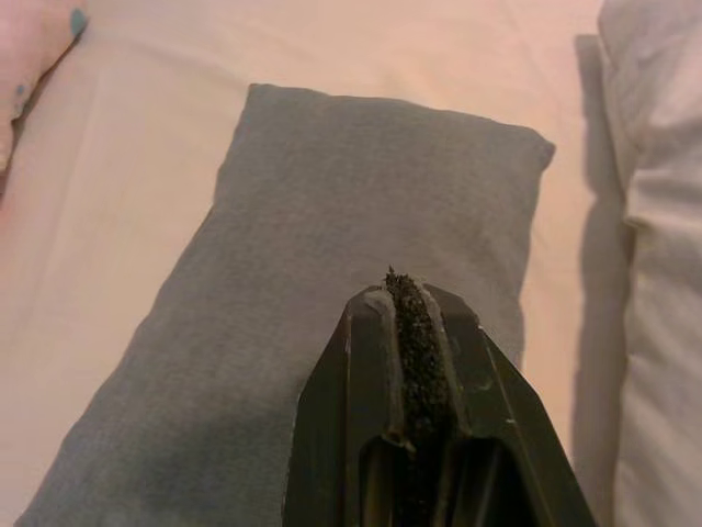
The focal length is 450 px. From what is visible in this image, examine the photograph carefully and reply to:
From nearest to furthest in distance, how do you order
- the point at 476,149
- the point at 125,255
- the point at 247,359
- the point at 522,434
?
the point at 522,434
the point at 247,359
the point at 476,149
the point at 125,255

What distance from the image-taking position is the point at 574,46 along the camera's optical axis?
53.9cm

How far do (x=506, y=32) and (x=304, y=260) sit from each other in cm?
48.0

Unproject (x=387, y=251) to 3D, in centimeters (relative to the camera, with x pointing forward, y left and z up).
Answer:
(24.8, -1.8, 0.2)

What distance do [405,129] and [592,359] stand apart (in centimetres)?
21.8

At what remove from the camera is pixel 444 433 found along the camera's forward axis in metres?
0.063

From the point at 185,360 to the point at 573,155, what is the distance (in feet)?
1.305

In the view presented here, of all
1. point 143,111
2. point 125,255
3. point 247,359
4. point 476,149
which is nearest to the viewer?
point 247,359

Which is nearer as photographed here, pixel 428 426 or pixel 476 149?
pixel 428 426

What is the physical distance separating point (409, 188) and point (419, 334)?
0.205 metres

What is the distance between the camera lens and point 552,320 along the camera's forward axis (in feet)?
1.145

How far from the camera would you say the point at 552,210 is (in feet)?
1.331

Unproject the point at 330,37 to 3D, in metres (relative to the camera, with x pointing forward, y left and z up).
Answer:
(0.580, 0.033, 0.283)

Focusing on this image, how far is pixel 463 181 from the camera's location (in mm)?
281

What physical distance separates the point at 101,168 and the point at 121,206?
0.217ft

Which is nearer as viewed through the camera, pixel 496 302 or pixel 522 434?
pixel 522 434

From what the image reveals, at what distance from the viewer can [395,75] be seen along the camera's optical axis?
53.0 cm

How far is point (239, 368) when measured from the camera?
22.2 cm

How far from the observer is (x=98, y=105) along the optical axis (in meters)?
0.530

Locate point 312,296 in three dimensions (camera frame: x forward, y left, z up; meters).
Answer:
(0.236, 0.023, -0.022)

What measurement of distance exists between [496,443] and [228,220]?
24.7cm

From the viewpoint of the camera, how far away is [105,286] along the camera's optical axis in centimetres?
39.7

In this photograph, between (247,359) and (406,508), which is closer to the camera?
(406,508)
